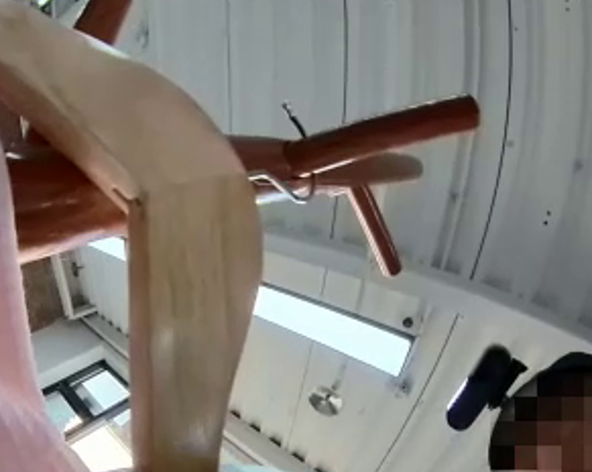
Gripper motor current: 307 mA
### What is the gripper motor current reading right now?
The gripper motor current is 307 mA.

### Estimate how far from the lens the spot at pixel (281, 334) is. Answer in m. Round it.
2.1

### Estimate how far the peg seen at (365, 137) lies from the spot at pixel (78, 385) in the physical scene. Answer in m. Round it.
4.3

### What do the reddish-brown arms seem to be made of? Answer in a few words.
Polished or varnished wood

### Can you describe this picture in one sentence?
The view looks up past a curved pale piece and reddish-brown wooden arms with a bent metal wire on them, towards a white ridged ceiling, with a person's blurred-out face in the lower right corner.

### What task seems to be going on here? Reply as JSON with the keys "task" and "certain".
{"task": "hanging something on a wooden stand or taking it off", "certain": false}

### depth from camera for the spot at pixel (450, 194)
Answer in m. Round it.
1.5

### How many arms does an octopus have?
An octopus has eight arms.

